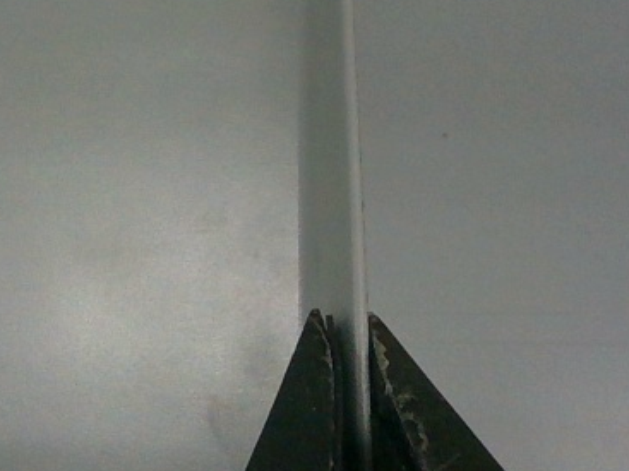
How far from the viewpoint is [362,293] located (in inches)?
3.60

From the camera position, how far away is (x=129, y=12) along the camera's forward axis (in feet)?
0.42

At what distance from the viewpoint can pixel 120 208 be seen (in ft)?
0.38

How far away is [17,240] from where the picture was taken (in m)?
0.11

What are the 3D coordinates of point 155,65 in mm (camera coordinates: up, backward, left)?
(32, -124, 30)

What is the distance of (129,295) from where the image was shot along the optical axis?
110 mm

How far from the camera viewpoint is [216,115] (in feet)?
0.40

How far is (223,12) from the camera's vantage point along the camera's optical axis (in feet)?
0.42

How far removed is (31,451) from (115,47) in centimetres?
7.2

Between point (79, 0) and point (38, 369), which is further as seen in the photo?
point (79, 0)

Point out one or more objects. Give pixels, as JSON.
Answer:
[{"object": "grey floor", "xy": [569, 98]}]

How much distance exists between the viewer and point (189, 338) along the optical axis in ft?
0.35

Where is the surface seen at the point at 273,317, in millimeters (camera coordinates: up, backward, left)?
(-13, -110, 7)

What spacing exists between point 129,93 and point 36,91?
0.02m

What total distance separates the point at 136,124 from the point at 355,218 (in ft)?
0.15

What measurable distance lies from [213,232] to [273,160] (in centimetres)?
1.6
